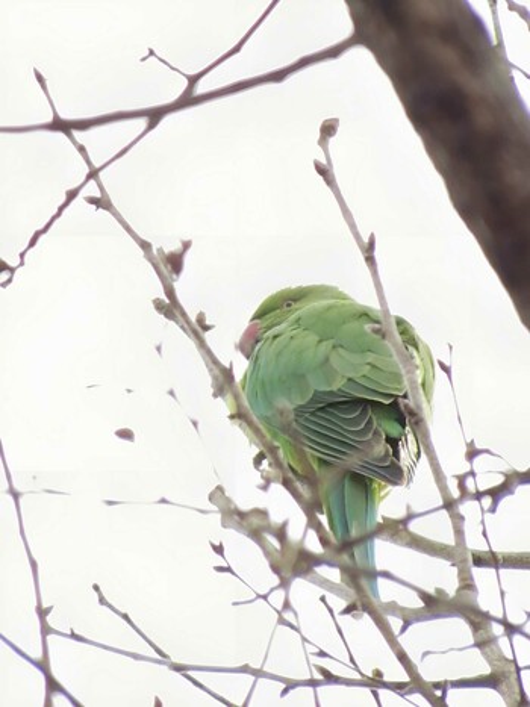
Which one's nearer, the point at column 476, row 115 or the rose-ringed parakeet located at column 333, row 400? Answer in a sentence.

In this photo, of the point at column 476, row 115 and the rose-ringed parakeet located at column 333, row 400, the one closer to the camera is the point at column 476, row 115.

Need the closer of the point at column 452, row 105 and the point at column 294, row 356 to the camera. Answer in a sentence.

From the camera's viewpoint, the closer of the point at column 452, row 105 and the point at column 294, row 356 is the point at column 452, row 105.

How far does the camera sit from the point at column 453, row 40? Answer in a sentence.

Looking through the camera, the point at column 453, row 40 is about 60.0 cm away.

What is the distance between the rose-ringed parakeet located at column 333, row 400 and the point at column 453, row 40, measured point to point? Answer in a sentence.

The rose-ringed parakeet located at column 333, row 400 and the point at column 453, row 40 sit about 66.8 cm from each other.

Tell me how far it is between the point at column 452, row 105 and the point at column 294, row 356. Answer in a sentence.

The point at column 452, row 105 and the point at column 294, row 356 sit about 72.8 cm from each other.

